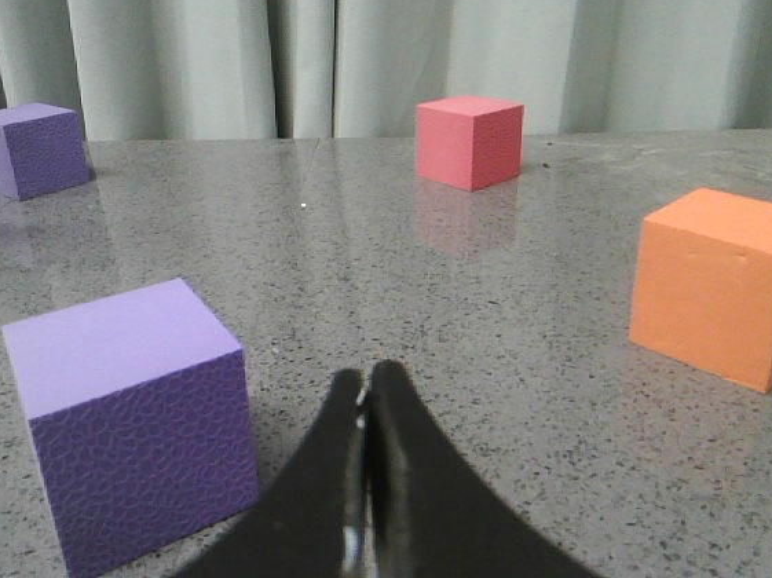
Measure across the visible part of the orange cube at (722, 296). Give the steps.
Actual span ≈ 8.6 cm
Opposite edges: (713, 374), (736, 194)
Span in pixels = √((736 − 713)² + (374 − 194)²) = 181 px
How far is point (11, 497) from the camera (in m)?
0.237
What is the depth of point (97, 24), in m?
0.662
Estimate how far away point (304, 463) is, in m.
0.083
